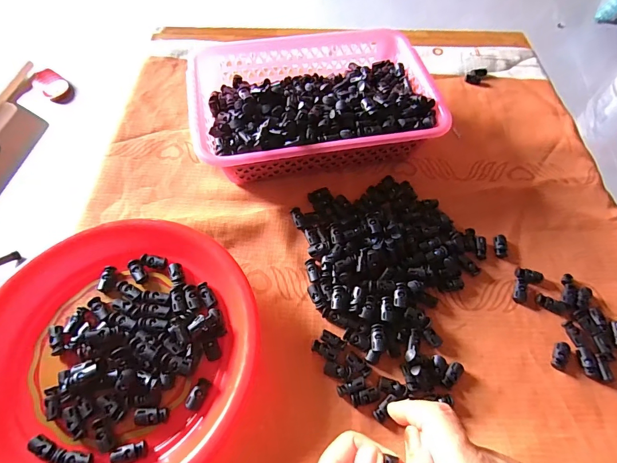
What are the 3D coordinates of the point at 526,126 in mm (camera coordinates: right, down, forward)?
(322, -155, 526)

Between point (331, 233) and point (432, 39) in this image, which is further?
point (432, 39)

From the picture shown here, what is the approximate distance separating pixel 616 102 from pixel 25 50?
2130 mm

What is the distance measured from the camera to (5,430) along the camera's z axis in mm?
303

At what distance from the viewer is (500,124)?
1.748 feet

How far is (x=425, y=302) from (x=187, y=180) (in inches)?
13.05

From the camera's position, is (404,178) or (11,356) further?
(404,178)

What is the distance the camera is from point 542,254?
42.5 centimetres

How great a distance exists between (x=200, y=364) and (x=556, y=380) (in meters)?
0.352

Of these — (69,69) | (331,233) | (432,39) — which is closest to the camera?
(331,233)

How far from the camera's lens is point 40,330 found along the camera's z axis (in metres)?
0.348

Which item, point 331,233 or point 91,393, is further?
point 331,233

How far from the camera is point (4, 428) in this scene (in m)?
0.302

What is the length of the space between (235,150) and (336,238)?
0.151m

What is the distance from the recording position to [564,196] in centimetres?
46.4

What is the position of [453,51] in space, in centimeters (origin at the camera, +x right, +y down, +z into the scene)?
(24.6, -30.5, 60.3)

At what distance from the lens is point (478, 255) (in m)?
0.417

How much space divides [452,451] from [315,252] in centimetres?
23.6

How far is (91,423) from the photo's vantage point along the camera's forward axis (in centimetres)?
30.5

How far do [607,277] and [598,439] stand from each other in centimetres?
18.1

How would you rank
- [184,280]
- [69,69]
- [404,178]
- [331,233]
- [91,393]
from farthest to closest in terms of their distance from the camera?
[69,69] → [404,178] → [331,233] → [184,280] → [91,393]

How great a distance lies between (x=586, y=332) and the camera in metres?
0.375

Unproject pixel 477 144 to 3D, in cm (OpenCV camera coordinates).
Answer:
(24.5, -12.6, 51.5)
